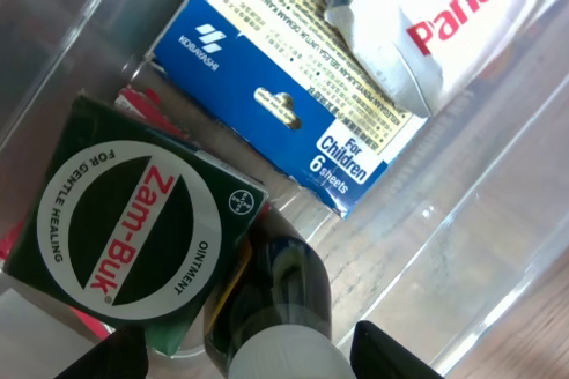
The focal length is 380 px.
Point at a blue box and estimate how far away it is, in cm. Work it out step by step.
Location: (271, 97)
Edges: (244, 138), (332, 31)
Size in pixels = sqrt((332 - 244)^2 + (138 - 31)^2) = 139 px
Physical size ≈ 5.0 cm
Distance = focal length * physical size / size in pixels = 380 * 5.0 / 139 = 13.7 cm
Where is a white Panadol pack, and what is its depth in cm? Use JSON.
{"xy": [421, 47], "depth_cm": 12.5}
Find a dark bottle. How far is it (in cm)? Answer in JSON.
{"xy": [288, 277], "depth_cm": 10.2}
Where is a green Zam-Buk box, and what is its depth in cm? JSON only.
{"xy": [133, 232], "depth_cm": 11.2}
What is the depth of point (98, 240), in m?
0.112
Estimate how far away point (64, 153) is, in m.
0.108
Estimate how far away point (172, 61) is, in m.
0.135
